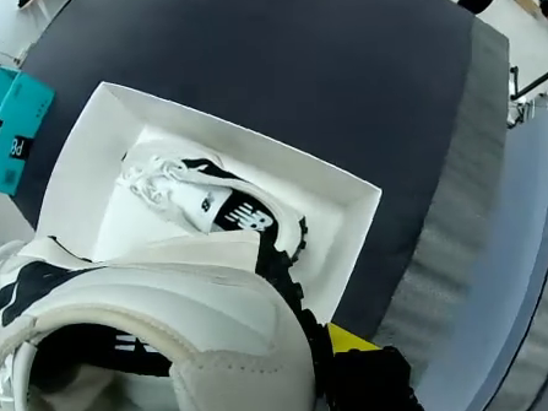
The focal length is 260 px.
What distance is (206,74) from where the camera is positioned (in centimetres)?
40.8

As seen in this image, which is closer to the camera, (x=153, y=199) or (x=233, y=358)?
(x=233, y=358)

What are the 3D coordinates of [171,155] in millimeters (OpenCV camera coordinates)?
(-138, -68, 322)

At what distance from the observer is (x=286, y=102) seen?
0.387 metres

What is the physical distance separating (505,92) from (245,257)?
2.110 ft

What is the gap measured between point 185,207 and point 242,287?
223mm

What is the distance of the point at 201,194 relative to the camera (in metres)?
0.290

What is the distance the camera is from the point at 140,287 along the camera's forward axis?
0.073 metres

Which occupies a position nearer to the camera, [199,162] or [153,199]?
[153,199]

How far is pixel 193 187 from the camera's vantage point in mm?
294

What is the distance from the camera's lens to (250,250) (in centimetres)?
11.5

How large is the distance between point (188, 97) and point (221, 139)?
0.170 metres

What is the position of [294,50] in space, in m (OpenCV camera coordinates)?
(0.029, -0.275, 0.401)

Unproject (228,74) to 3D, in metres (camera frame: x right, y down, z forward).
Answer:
(-0.083, -0.227, 0.404)

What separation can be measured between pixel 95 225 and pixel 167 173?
0.205 m

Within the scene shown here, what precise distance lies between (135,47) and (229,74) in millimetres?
276

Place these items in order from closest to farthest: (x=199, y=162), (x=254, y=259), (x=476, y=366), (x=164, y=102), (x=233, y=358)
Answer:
(x=233, y=358) < (x=254, y=259) < (x=164, y=102) < (x=199, y=162) < (x=476, y=366)

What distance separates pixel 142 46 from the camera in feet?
1.442

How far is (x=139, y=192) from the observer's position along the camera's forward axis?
1.006ft

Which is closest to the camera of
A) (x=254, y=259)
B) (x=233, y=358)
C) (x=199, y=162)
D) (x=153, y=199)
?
(x=233, y=358)

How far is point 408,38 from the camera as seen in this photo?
392 millimetres

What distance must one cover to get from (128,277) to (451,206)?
1.389 feet
